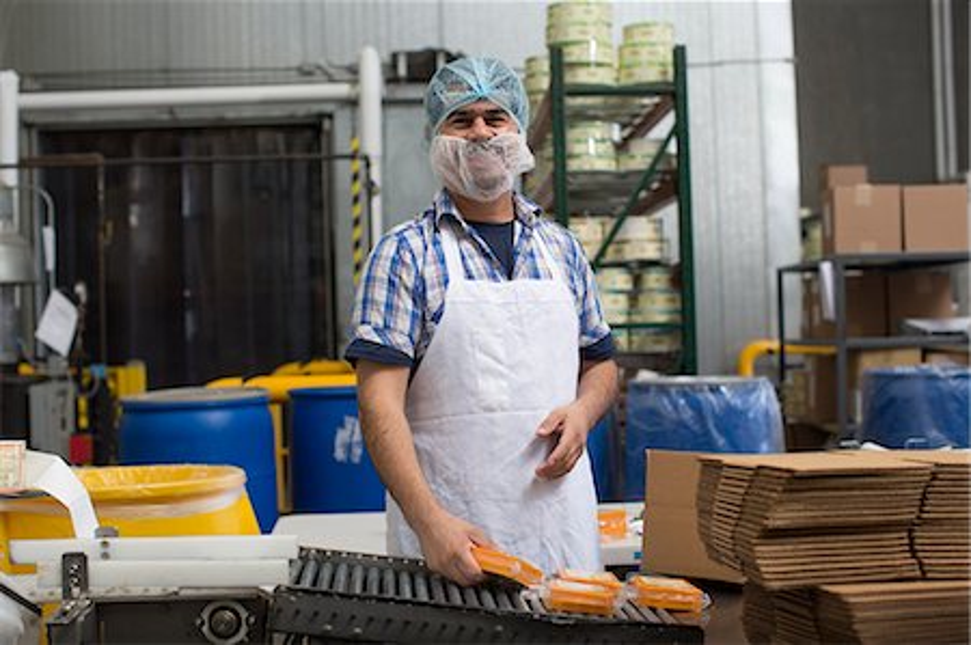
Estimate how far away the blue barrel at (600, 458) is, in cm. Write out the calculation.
Endpoints: (600, 419), (602, 502)
True size ≈ 29.8 cm
Size in pixels = √((602 - 600)² + (502 - 419)²) = 83 px
Focal length ≈ 1160 px
Distance from the camera = focal length · true size / size in pixels = 1160 · 29.8 / 83 = 416.5 cm
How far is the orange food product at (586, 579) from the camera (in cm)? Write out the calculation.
Endpoints: (560, 572), (623, 588)
True size ≈ 7.4 cm
Size in pixels = √((623 - 560)² + (588 - 572)²) = 65 px
Distance from the camera = focal length · true size / size in pixels = 1160 · 7.4 / 65 = 132.1 cm
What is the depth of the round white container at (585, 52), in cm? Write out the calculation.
Endpoints: (562, 51), (615, 53)
True size ≈ 21.9 cm
Size in pixels = √((615 - 562)² + (53 - 51)²) = 53 px
Distance from the camera = focal length · true size / size in pixels = 1160 · 21.9 / 53 = 479.3 cm
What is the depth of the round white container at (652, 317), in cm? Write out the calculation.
Endpoints: (630, 316), (680, 317)
True size ≈ 21.3 cm
Size in pixels = √((680 - 630)² + (317 - 316)²) = 50 px
Distance from the camera = focal length · true size / size in pixels = 1160 · 21.3 / 50 = 494.2 cm
